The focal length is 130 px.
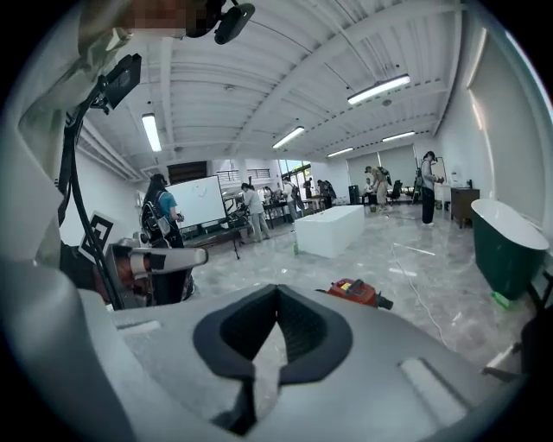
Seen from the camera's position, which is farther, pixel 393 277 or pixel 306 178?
pixel 306 178

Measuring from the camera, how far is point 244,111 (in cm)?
214.9

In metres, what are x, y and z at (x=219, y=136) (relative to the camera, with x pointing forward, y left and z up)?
(2.835, 1.513, 2.130)

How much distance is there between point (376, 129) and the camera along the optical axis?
10.679 feet

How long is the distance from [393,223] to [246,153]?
4.703 metres

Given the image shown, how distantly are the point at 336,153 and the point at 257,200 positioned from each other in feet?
13.371

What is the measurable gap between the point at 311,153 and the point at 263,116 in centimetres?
340.2

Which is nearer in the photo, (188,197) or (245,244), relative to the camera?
(188,197)

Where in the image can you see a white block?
[333, 229]

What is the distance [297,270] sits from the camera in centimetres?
170.3

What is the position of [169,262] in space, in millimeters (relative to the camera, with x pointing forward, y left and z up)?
(139, 143, -57)

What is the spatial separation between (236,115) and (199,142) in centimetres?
102.8

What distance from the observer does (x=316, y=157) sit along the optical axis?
5.198 m

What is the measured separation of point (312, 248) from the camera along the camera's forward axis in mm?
2072

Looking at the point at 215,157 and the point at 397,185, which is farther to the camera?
the point at 397,185

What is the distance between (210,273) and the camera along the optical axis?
6.571ft

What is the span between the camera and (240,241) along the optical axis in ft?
11.565

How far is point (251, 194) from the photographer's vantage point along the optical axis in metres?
3.045

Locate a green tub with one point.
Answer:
(510, 246)
